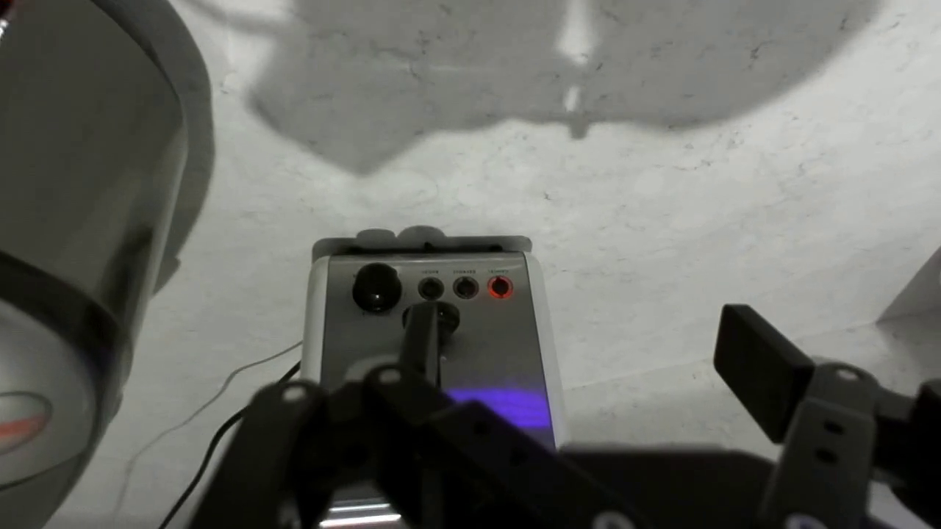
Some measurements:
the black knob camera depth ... 0.325 m.
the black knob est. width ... 0.030 m.
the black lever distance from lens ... 0.327 m.
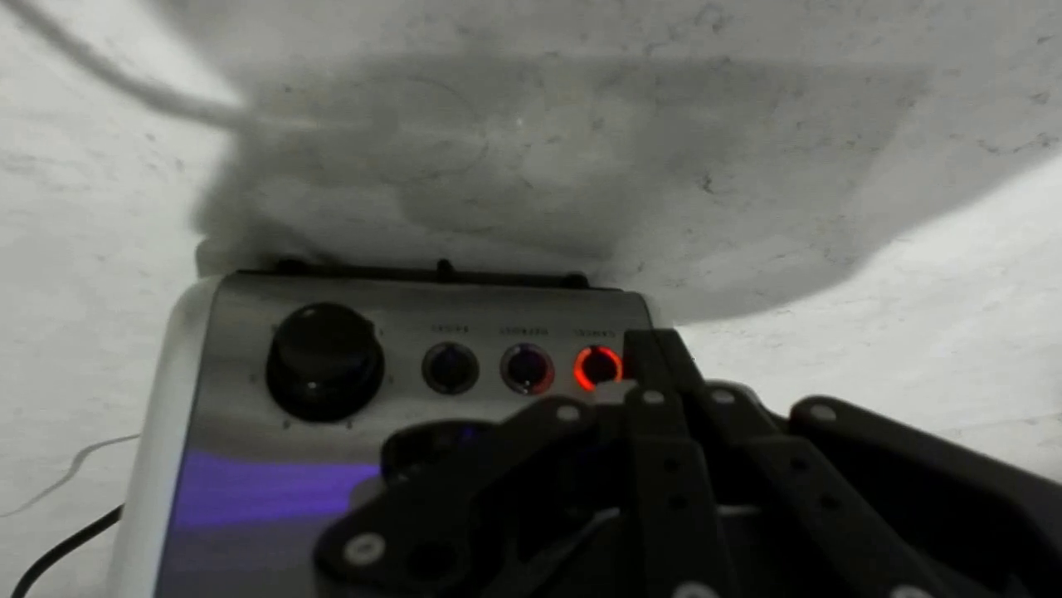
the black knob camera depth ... 0.155 m.
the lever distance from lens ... 0.156 m.
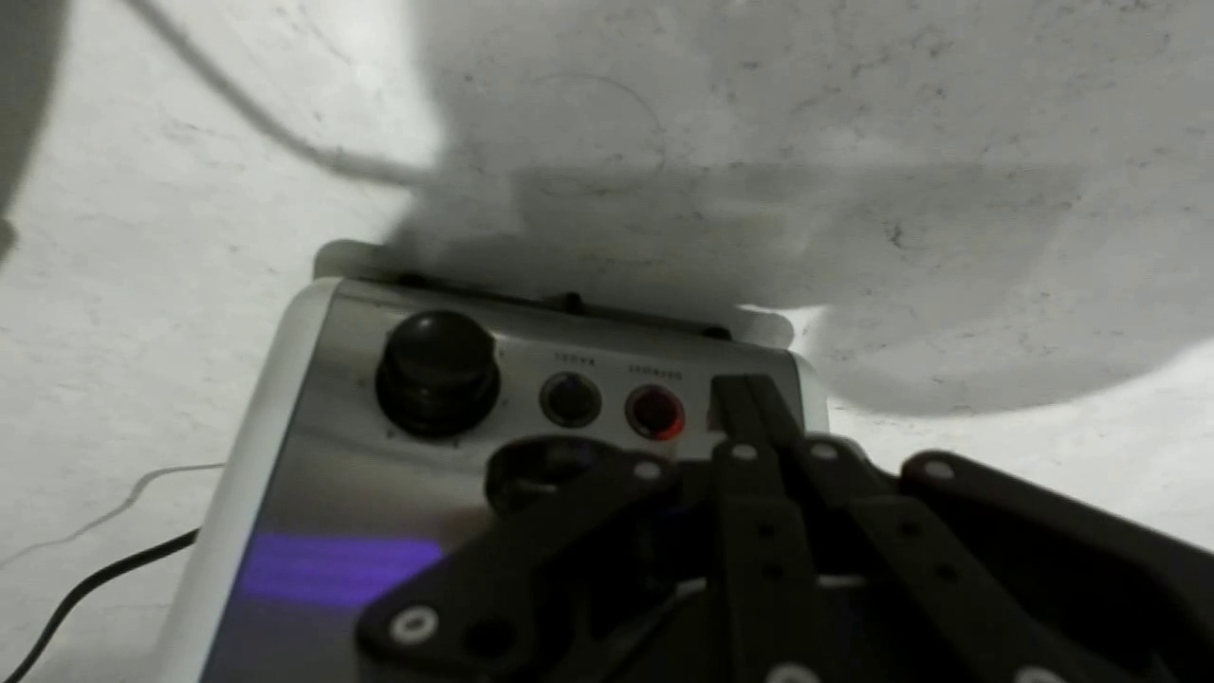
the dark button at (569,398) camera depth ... 0.184 m.
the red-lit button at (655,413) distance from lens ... 0.189 m.
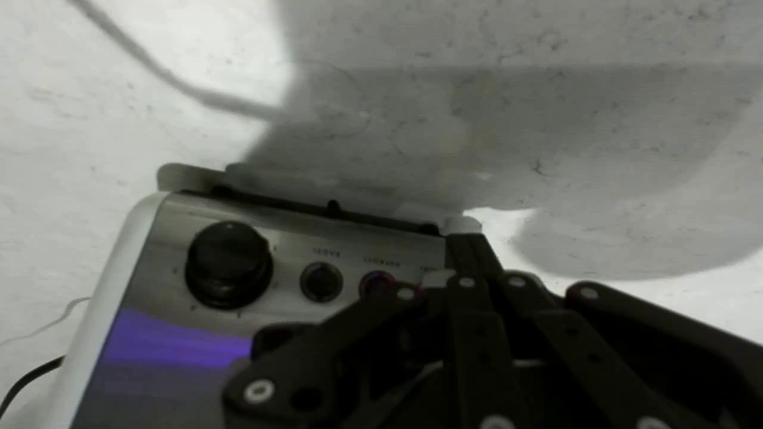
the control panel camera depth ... 0.161 m.
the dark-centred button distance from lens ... 0.170 m.
